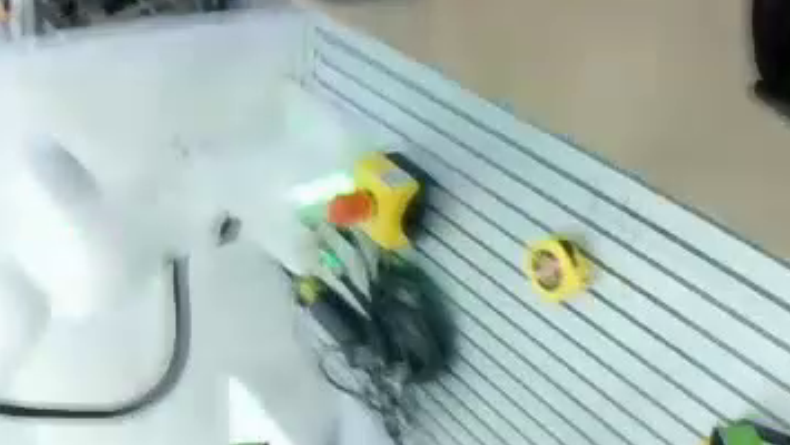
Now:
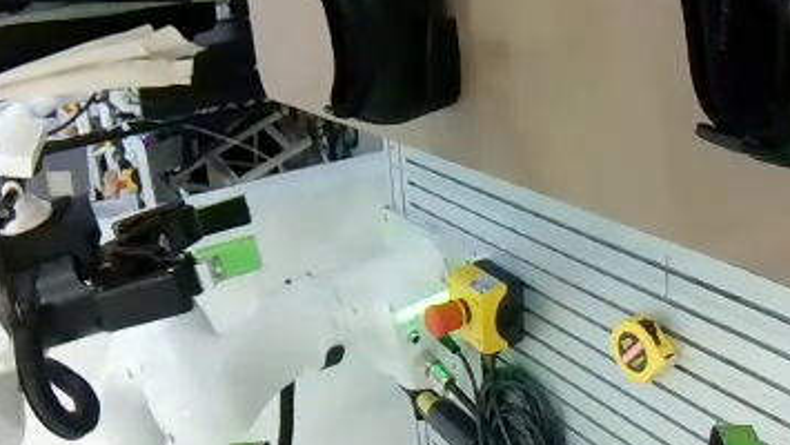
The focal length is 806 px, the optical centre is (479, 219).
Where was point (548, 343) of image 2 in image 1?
[451, 246]
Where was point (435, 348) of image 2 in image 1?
[330, 236]
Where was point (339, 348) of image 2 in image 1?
[230, 225]
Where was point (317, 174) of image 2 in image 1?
[209, 29]
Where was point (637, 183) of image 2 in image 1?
[612, 109]
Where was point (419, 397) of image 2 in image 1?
[304, 283]
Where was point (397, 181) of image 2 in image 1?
[301, 50]
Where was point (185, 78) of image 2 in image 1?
out of view
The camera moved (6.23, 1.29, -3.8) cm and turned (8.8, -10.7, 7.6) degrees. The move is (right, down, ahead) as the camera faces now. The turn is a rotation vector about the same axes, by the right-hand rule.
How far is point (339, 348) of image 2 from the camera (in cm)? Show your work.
In image 1: (230, 225)
Lens distortion: too large to triangulate
Depth by eye ≈ 94.9 cm
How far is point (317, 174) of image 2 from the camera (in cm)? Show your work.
In image 1: (209, 29)
Lens distortion: too large to triangulate
Depth by eye ≈ 218.2 cm
